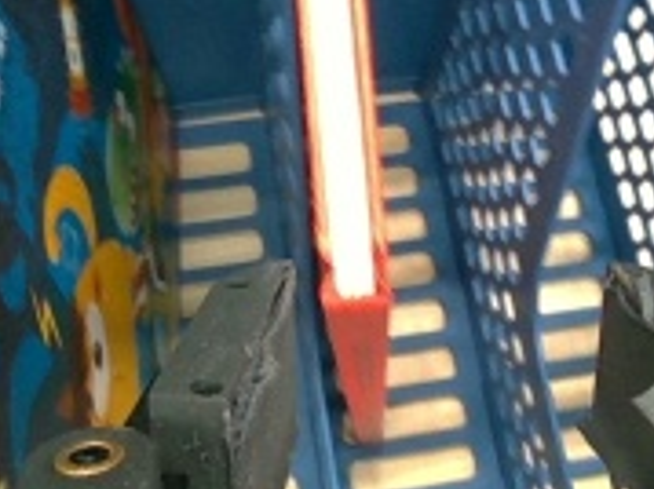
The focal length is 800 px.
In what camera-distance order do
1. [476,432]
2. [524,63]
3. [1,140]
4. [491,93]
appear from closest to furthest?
[1,140], [524,63], [491,93], [476,432]

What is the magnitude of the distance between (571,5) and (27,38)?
14.7 centimetres

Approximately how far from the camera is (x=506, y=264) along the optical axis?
0.316 metres

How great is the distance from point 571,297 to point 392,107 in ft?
0.443

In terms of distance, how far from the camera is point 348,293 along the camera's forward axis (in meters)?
0.125

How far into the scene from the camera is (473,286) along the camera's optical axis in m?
0.370

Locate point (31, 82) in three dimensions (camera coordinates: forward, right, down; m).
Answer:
(0.210, -0.075, -0.041)

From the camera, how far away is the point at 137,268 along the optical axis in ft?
0.984

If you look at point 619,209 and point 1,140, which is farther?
point 619,209

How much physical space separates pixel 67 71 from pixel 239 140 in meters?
0.176

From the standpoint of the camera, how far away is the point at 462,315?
0.383 m

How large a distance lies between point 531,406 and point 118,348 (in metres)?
0.156

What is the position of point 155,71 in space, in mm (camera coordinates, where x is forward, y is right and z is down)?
(361, -75, -76)

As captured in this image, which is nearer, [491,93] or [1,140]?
[1,140]

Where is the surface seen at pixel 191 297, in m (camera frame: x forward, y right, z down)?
(0.384, -0.064, 0.026)

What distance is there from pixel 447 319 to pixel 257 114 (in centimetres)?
14.4

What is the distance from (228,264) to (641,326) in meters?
0.310

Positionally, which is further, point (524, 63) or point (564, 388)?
point (564, 388)

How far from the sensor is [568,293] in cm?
38.9

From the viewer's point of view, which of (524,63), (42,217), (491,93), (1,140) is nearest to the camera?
(1,140)

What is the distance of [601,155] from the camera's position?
0.400m

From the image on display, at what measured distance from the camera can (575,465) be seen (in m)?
0.360

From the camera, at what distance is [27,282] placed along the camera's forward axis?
197 millimetres
